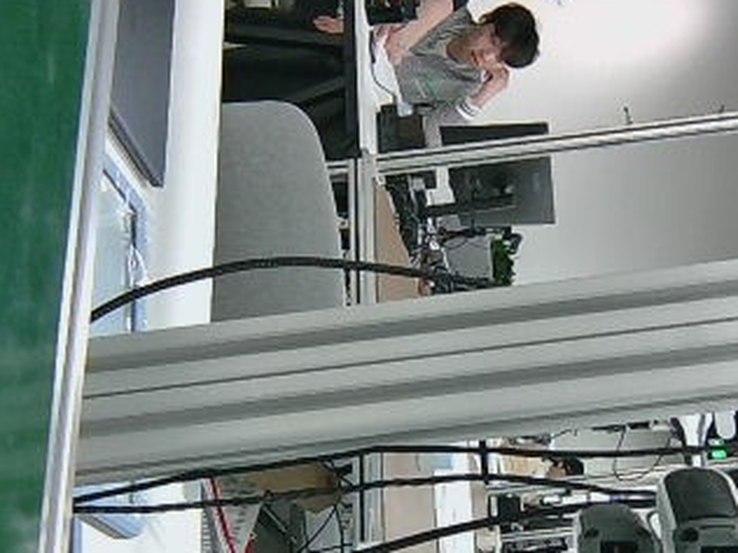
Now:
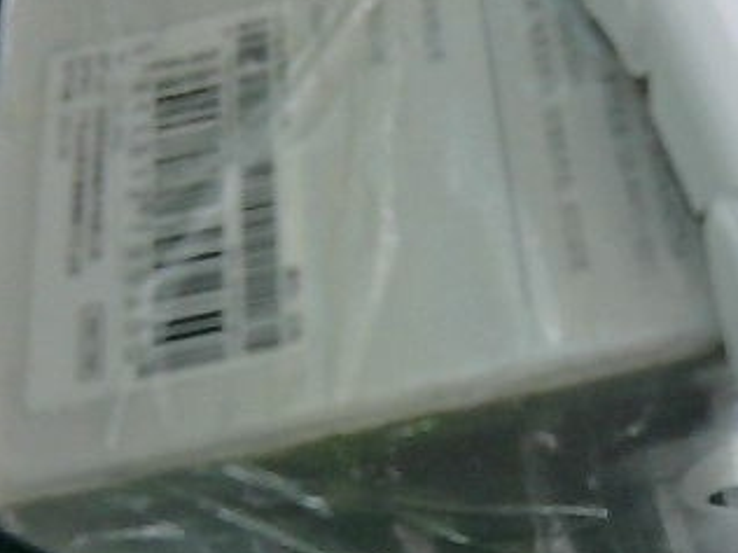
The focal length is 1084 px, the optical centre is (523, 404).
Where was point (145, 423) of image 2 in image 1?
out of view
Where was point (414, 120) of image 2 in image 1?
out of view
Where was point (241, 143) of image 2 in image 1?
out of view
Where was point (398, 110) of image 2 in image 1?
out of view
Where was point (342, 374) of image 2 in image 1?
out of view
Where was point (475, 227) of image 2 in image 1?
out of view
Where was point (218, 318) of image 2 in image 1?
out of view
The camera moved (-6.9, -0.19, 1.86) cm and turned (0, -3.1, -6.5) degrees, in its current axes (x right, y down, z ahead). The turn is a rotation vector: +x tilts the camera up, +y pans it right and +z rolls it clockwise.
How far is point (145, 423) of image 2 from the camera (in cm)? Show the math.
Same point in image 1: out of view, so can't triangulate
Depth ≈ 9.4 cm
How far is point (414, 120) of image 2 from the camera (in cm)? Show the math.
Same point in image 1: out of view, so can't triangulate
Depth ≈ 10.1 cm
